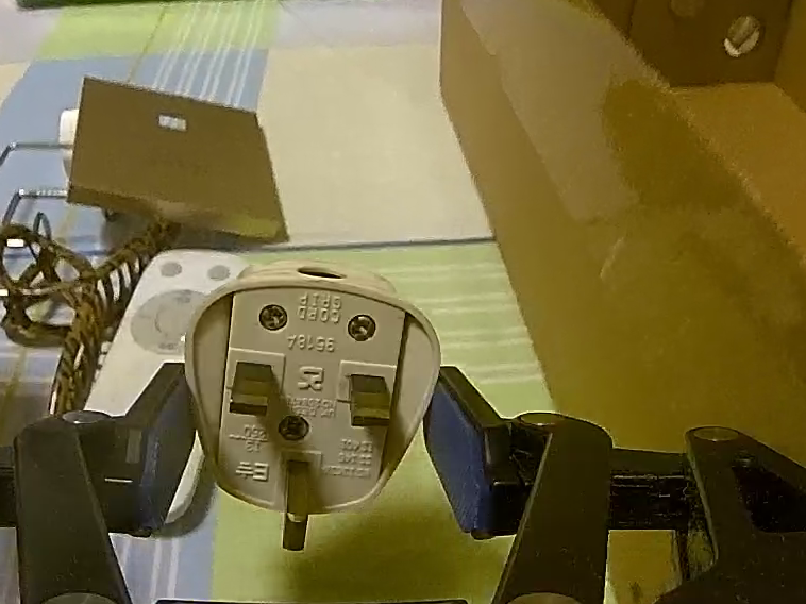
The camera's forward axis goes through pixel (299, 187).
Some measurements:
Can you work out the 3D position of the beige three-pin plug relative to the camera? Please use x right, y up, z backward and give the numbers in millimetres.
(0, -31, -135)
